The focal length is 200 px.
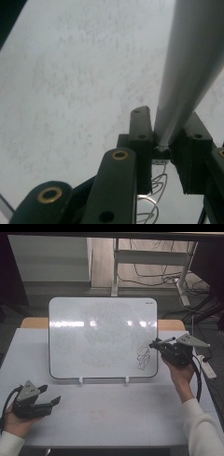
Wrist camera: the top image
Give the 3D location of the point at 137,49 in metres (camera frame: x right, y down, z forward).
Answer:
(0.026, -0.061, 0.198)

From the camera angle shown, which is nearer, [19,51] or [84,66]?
[84,66]

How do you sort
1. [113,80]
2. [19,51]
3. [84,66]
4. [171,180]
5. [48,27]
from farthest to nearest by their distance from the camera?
[19,51] > [48,27] > [84,66] > [113,80] > [171,180]

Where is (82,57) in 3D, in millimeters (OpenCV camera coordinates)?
(-33, -64, 245)

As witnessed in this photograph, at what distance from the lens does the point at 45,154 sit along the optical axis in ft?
0.748

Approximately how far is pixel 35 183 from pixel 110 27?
18.7cm

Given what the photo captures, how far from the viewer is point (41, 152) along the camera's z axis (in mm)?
233

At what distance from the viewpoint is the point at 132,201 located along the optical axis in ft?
0.174

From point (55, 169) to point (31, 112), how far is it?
0.300 feet

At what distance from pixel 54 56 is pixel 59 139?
0.119 m

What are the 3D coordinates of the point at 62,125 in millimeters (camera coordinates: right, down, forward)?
(-51, 14, 226)

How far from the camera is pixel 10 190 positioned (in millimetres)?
243

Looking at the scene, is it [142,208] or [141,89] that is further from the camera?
[141,89]

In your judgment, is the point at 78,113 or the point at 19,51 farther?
the point at 19,51

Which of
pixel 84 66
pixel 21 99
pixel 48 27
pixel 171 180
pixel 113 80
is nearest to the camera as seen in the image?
pixel 171 180

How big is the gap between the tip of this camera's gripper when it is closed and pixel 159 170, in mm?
53

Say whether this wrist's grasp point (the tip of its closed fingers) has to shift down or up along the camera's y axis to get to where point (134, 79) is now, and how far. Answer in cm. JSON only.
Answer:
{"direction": "up", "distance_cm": 3.9}

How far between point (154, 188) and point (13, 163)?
182 mm

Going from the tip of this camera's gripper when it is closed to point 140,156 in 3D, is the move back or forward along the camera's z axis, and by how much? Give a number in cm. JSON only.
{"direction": "back", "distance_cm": 3.1}

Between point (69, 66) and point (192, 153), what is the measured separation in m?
0.210

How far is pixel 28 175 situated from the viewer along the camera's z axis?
0.233 metres

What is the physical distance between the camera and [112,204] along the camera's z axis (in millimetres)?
52

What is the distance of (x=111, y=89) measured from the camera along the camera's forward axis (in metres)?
0.201

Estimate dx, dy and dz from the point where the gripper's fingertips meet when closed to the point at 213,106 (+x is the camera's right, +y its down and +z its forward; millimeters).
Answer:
(47, -12, 29)

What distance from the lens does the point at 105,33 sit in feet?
0.773

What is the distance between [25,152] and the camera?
24.9 centimetres
